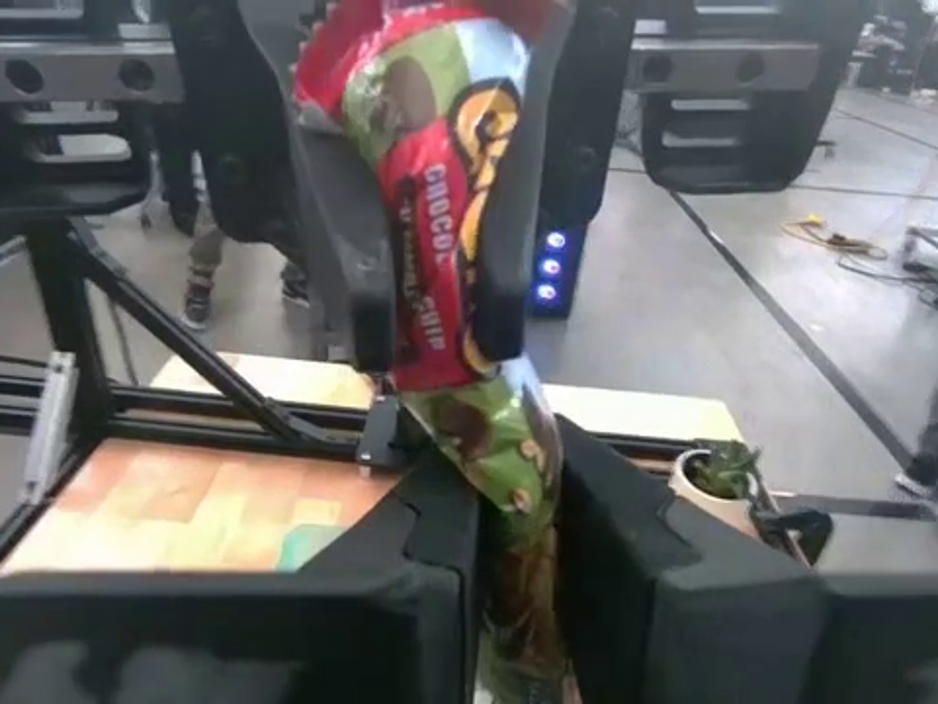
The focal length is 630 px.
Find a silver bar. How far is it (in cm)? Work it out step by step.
Pixel: (6, 71)
Endpoints: (56, 44), (56, 100)
Span in the image = 100 - 44 = 56 px
Actual span ≈ 1.1 cm
Distance from the camera = focal length × actual span / span in the image = 630 × 1.1 / 56 = 12.4 cm
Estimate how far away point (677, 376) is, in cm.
253.3
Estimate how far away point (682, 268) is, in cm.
351.1
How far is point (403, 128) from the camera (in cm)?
6.7
